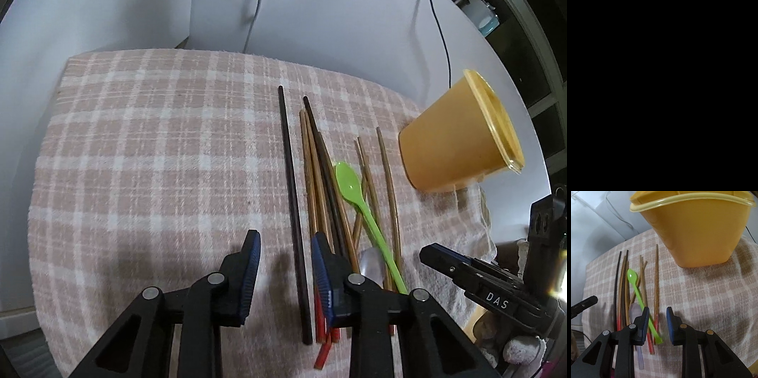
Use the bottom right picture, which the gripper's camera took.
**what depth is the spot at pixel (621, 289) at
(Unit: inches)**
Roughly 7.5 in.

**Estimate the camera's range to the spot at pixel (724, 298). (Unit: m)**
Maybe 0.122 m.

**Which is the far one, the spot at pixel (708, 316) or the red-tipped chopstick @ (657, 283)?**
I'd go with the red-tipped chopstick @ (657, 283).

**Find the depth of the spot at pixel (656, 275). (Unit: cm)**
Somewhere near 17.3 cm.

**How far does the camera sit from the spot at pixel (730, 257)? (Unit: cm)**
About 13.5 cm.

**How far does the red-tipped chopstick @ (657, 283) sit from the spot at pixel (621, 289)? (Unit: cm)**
Estimated: 8.9 cm.

